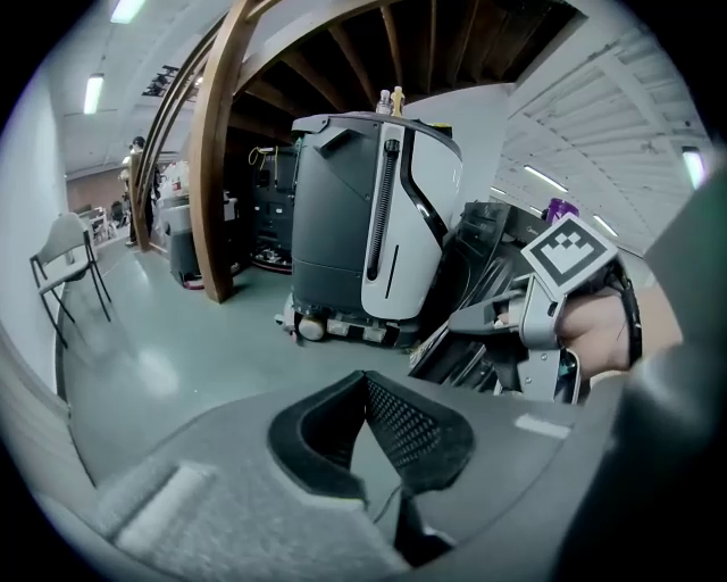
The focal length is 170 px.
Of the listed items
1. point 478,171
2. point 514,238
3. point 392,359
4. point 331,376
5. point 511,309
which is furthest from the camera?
point 478,171

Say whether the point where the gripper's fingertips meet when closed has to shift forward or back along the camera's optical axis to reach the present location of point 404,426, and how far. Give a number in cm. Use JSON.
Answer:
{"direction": "back", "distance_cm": 3.9}

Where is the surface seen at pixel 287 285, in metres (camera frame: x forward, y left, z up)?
(1.280, 0.578, 0.034)

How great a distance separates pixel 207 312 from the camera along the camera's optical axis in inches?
34.88

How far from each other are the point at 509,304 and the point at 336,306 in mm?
691

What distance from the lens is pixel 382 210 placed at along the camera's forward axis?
0.570 meters

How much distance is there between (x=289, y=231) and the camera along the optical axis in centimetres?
128.3

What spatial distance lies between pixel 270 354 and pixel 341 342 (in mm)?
376

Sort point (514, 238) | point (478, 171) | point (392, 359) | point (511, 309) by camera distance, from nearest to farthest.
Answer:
point (511, 309) → point (514, 238) → point (392, 359) → point (478, 171)

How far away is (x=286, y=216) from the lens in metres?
1.221

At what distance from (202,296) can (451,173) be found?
1636 millimetres

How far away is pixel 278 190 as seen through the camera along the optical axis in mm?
1111

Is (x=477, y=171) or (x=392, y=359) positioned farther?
(x=477, y=171)

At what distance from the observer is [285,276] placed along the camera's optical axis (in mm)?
1382

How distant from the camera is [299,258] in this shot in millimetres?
690

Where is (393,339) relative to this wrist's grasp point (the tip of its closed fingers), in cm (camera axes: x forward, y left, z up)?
(76.9, -16.0, -20.7)

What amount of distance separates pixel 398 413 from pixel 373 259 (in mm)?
606

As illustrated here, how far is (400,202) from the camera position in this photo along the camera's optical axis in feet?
1.831

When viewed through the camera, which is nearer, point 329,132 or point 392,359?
point 329,132

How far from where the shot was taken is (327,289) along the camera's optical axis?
735 millimetres

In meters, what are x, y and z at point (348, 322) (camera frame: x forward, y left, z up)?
(0.870, 0.070, -0.165)

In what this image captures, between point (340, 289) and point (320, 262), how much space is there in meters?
0.141

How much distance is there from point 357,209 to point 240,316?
0.933 m

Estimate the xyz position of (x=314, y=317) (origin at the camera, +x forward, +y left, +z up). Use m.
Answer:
(0.856, 0.245, -0.141)

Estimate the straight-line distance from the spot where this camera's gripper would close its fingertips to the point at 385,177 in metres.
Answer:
0.604

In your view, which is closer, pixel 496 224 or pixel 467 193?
pixel 496 224

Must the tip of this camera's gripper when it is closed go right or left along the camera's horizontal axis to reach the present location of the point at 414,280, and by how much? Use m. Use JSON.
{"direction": "right", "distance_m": 0.216}
